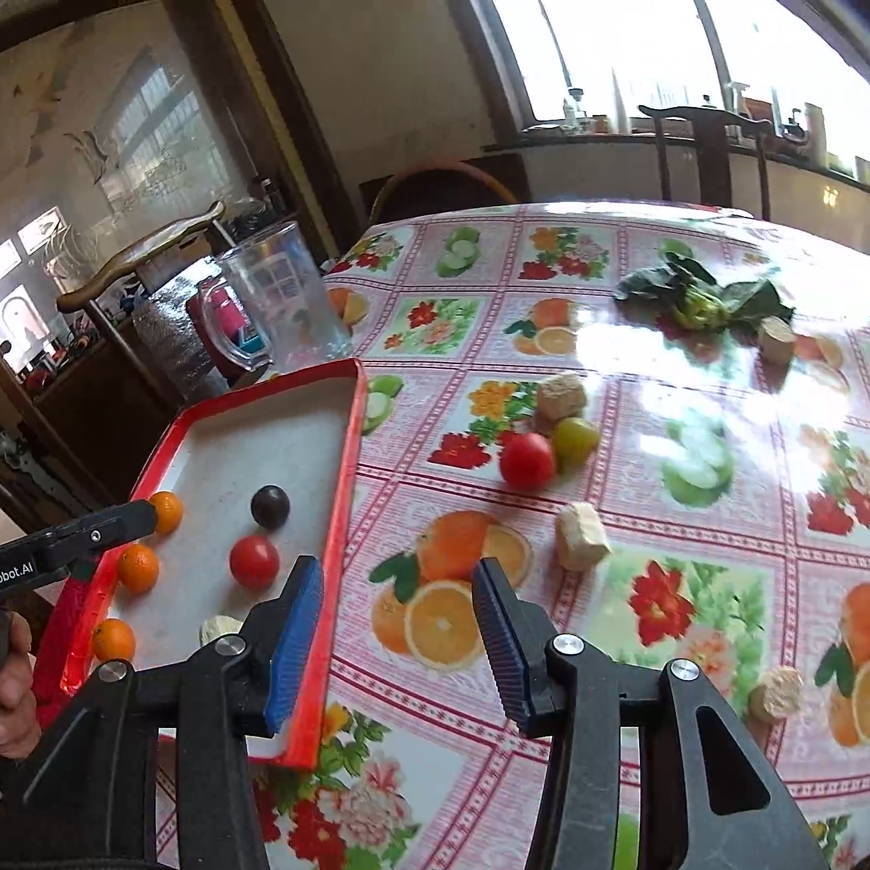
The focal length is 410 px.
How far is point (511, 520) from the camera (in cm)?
21.6
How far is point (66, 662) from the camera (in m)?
0.195
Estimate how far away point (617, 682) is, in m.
0.062
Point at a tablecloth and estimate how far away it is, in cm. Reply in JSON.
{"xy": [718, 374], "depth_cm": 22.9}
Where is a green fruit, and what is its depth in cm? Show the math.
Position in the image: (575, 436)
Edges: (576, 417), (576, 466)
Span in pixels = 466 - 417 = 49 px
True span ≈ 2.8 cm
Distance from the camera = focal length * true span / span in pixels = 410 * 2.8 / 49 = 23.4 cm
